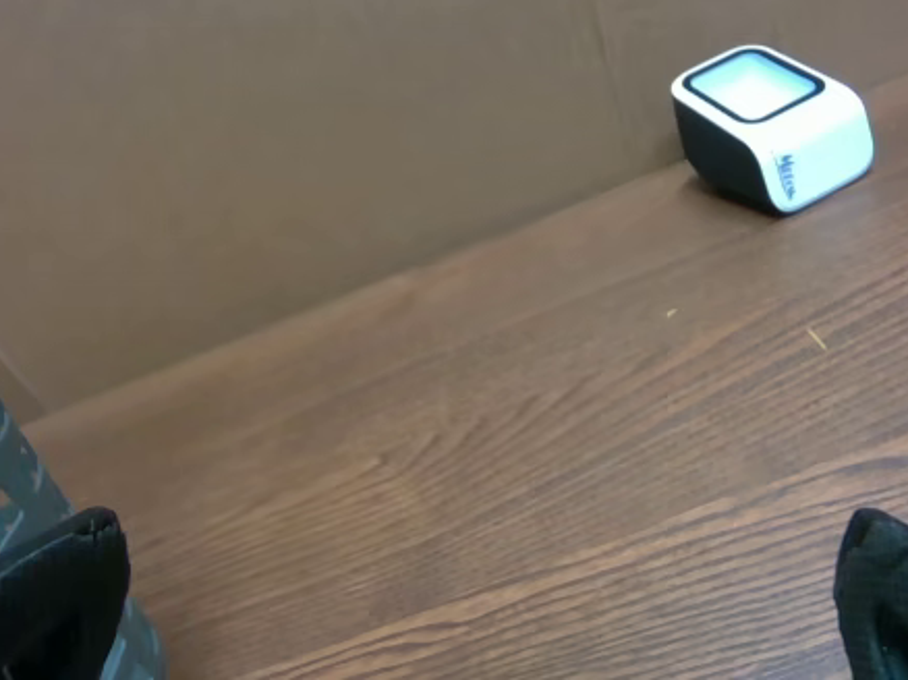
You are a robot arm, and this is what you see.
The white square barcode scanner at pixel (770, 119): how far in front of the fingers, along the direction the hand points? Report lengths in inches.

The white square barcode scanner at pixel (770, 119): 15.8 inches.

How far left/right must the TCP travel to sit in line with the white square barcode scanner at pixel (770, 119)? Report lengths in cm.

Looks like 20.5 centimetres right.

